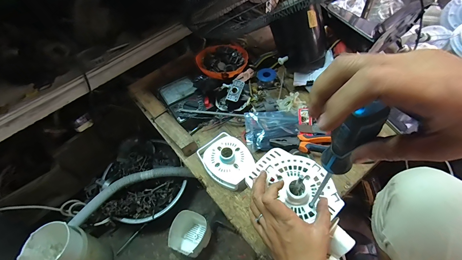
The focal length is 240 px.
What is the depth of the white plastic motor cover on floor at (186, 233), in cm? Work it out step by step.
Endpoints: (199, 213), (180, 253)
Real size: about 13.6 cm
Size in pixels = sqrt((199 - 180)^2 + (253 - 213)^2) = 44 px
Depth = focal length * real size / size in pixels = 240 * 13.6 / 44 = 74.2 cm
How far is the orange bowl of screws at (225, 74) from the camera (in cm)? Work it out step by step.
Endpoints: (195, 63), (248, 58)
Real size: about 15.6 cm
Size in pixels = sqrt((248 - 195)^2 + (63 - 58)^2) = 53 px
Depth = focal length * real size / size in pixels = 240 * 15.6 / 53 = 70.6 cm
